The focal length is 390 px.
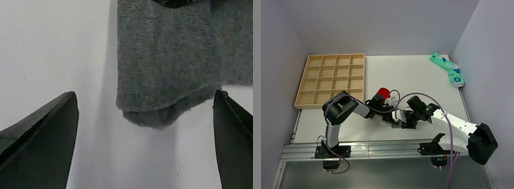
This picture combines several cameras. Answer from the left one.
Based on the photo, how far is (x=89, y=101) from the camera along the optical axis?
0.200 m

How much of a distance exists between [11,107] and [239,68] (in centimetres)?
11.8

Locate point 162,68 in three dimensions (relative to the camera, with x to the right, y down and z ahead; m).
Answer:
(0.017, -0.012, 0.174)

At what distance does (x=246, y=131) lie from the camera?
10.1 centimetres

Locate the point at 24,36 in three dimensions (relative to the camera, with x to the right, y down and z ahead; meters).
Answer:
(-0.049, -0.028, 0.187)

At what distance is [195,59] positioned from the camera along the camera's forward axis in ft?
0.572

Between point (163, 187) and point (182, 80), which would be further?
point (163, 187)

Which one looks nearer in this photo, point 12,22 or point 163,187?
point 12,22

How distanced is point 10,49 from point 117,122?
6.5cm

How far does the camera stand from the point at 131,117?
0.606ft

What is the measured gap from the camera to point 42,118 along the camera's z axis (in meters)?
0.119

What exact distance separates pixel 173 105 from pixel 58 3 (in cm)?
7.3

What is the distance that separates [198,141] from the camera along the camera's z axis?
0.209m

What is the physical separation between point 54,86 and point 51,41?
0.076 feet

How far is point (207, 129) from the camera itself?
0.207 meters

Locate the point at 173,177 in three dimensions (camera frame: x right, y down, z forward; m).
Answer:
(0.026, 0.046, 0.217)

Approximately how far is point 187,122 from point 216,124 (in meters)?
0.062

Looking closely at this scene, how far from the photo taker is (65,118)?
5.31 inches

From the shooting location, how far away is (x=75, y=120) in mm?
153

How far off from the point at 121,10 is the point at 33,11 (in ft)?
0.141
